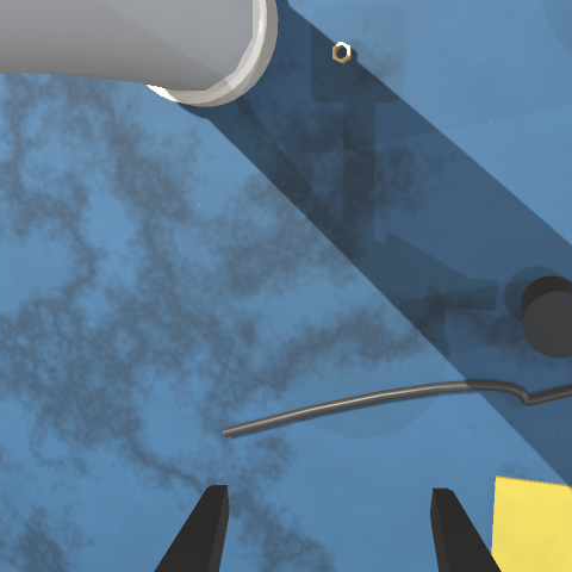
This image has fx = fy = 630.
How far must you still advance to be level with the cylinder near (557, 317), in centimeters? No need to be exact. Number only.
16
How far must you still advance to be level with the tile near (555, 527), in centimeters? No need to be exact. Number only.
16
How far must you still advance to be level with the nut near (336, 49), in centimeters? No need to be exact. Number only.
27
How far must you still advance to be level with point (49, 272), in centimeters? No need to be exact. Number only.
28
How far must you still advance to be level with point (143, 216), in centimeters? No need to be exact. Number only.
28
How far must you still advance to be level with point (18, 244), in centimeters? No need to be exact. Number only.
30
